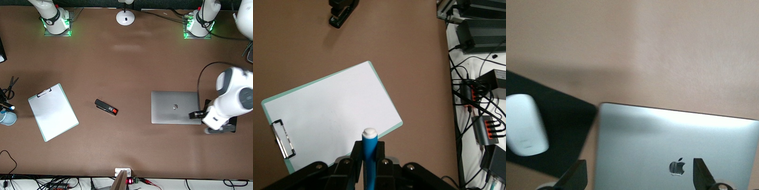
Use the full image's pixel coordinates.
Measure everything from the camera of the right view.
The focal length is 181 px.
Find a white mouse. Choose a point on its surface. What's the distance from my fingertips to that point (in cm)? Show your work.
Where the fingertips would meet: at (640, 162), depth ≈ 16.4 cm
White mouse: at (524, 131), depth ≈ 30.4 cm
Forward = object depth - fingertip depth = 30.4 - 16.4 = 14.0 cm
Right of the fingertips ≈ -20.7 cm
Down from the fingertips ≈ 0.1 cm
Distance = √(forward² + right² + down²) = √(14.0² + (-20.7)² + 0.1²) = 25.0 cm
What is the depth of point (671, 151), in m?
0.34
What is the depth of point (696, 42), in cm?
32.2
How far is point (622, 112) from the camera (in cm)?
32.5
